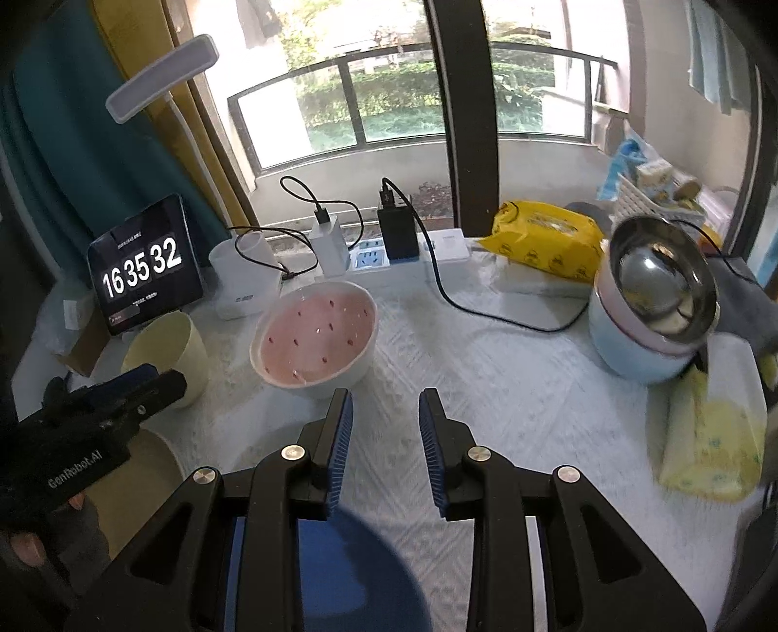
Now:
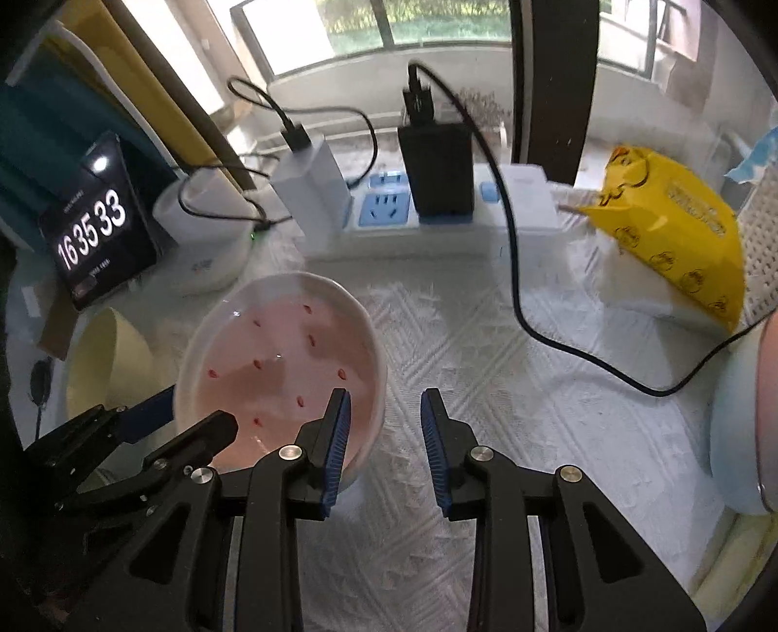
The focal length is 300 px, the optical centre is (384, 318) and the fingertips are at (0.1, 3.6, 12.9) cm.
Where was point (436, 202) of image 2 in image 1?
[399, 251]
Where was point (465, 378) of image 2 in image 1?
[420, 337]
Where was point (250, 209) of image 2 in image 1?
[279, 264]
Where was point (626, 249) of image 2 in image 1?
[511, 260]
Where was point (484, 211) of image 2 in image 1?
[425, 254]
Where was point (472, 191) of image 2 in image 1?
[418, 245]
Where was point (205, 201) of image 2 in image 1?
[254, 253]
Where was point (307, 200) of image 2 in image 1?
[330, 250]
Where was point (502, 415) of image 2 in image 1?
[444, 353]
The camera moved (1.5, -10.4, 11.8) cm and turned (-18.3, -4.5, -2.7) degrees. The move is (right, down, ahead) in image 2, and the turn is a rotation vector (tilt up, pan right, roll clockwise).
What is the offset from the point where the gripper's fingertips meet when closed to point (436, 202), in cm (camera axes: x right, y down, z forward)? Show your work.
Match in image 1: (399, 251)
Lens distortion: small
Corrected for the turn = (399, 251) rotated by (18.3, 4.5, 2.7) degrees = (433, 139)
Shift in y = 139 - 202 = -63 px
Pixels from centre = 139 - 318 = -179 px
Depth = (focal length * move down - pixels from centre * move ahead) / shift = (300 * (-10.4) - (-179) * 11.8) / (-63) = (-3120 - (-2112.2)) / (-63) = -1007.8 / (-63) = 16.0 cm
Right of the camera ~ 3.0 cm
Down from the camera ~ -6.6 cm
From the fingertips = (right, down, depth) - fingertips = (3.0, -6.6, 16.0) - (0.1, 3.6, 12.9) = (2.9, -10.2, 3.1) cm
Between the fingers? no
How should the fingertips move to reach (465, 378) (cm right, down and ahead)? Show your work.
Match in image 1: (420, 337)
Lens distortion: small
Corrected for the turn = (420, 337) rotated by (18.3, 4.5, 2.7) degrees = (447, 241)
Shift in y = 241 - 378 = -137 px
Pixels from centre = 241 - 318 = -77 px
Depth = (focal length * move down - pixels from centre * move ahead) / shift = (300 * (-10.4) - (-77) * 11.8) / (-137) = (-3120 - (-908.6)) / (-137) = -2211.4 / (-137) = 16.1 cm
Right of the camera ~ 4.5 cm
Down from the camera ~ 3.4 cm
From the fingertips = (right, down, depth) - fingertips = (4.5, 3.4, 16.1) - (0.1, 3.6, 12.9) = (4.4, -0.2, 3.2) cm
Between the fingers? no
